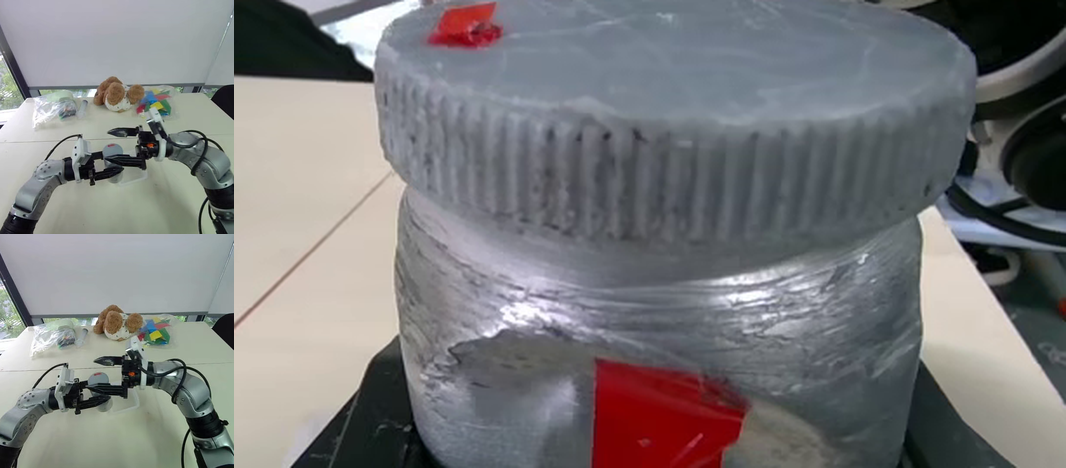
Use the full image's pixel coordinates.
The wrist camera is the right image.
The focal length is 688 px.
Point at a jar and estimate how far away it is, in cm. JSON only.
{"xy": [665, 452], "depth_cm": 5.6}
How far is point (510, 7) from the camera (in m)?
0.068
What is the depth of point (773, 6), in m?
0.068
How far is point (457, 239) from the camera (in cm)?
5.7
